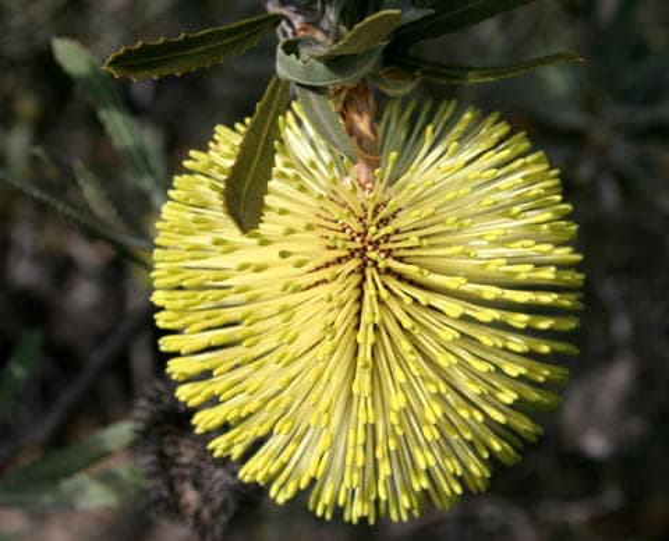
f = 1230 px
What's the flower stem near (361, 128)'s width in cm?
0.7 centimetres
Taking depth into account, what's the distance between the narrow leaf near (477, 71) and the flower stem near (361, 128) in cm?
2.9 centimetres
